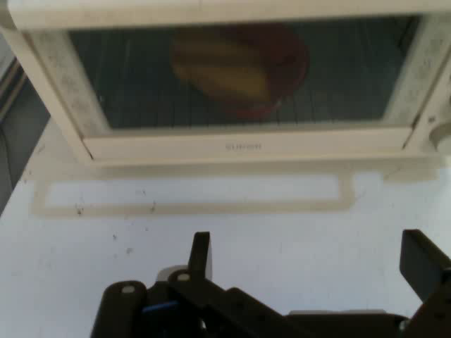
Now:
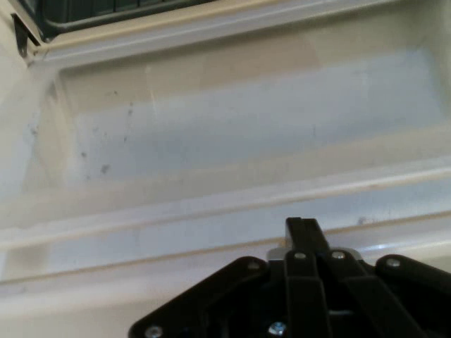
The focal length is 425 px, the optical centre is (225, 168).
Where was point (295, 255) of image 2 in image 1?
on the gripper
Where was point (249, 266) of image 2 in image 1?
on the gripper
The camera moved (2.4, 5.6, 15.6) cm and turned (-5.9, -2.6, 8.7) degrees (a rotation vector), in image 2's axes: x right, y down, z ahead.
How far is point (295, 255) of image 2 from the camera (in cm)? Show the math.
In image 1: it moves with the camera, so can't triangulate
Depth ≈ 13.6 cm
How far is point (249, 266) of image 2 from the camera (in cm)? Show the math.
In image 1: it moves with the camera, so can't triangulate
Depth ≈ 13.0 cm
